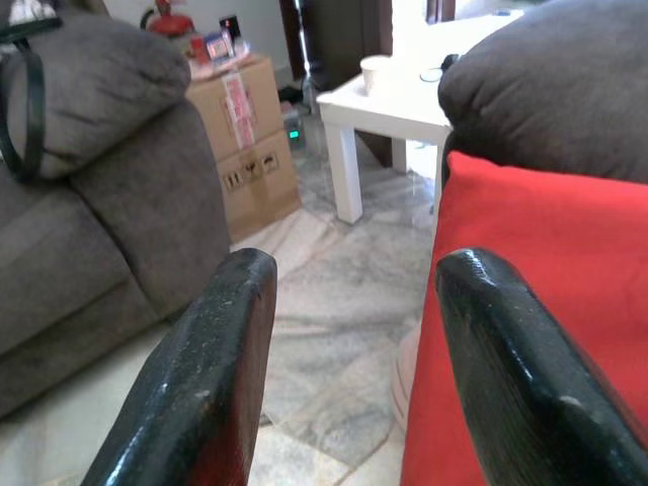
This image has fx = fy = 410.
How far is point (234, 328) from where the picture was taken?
6.5 cm
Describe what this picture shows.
Two dark gripper fingers reach into a room with grey upholstered seating, a red cloth, a white table and cardboard boxes on a marble-patterned floor.
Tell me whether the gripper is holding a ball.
No, it isn't.
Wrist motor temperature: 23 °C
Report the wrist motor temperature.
23 °C
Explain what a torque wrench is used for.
It tightens nuts and bolts to a specific torque.
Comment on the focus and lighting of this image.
Slightly blurry, with bright light at the back.
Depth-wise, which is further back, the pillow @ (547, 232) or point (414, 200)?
point (414, 200)
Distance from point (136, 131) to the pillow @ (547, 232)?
58.8 cm
